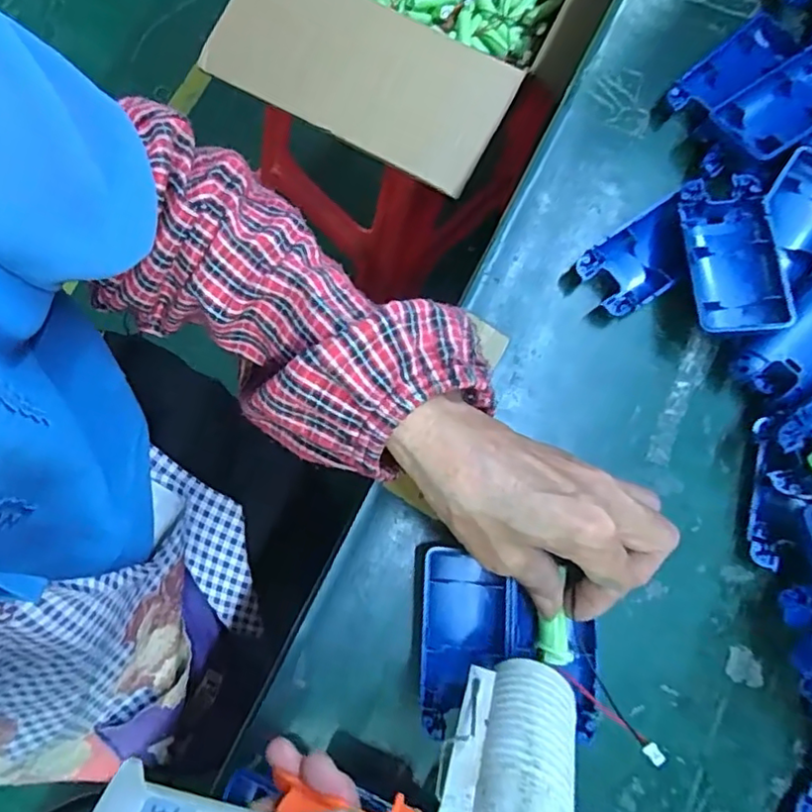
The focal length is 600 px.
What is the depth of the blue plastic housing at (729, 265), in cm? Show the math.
Edges: (732, 175), (761, 332)
Actual size ~ 8.9 cm
Size in the image = sqrt((761 - 732)**2 + (332 - 175)**2) = 160 px
Depth = focal length * actual size / size in the image = 600 * 8.9 / 160 = 33.4 cm
